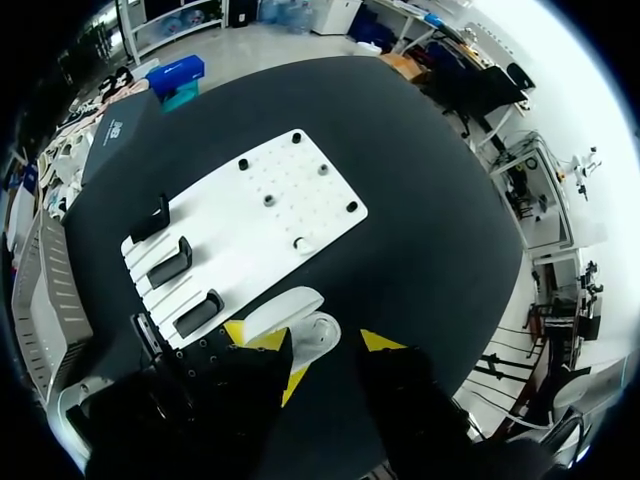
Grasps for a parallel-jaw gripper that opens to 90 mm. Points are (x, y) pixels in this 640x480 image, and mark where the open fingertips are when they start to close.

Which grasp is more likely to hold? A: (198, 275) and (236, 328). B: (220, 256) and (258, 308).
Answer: A

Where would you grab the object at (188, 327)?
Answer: [[192, 296], [216, 329]]

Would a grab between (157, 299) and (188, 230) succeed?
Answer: Yes

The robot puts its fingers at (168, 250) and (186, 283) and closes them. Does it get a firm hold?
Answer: Yes

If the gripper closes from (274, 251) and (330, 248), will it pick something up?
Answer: Yes

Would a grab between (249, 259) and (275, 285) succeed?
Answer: No

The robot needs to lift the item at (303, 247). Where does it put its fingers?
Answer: [[289, 236], [315, 260]]

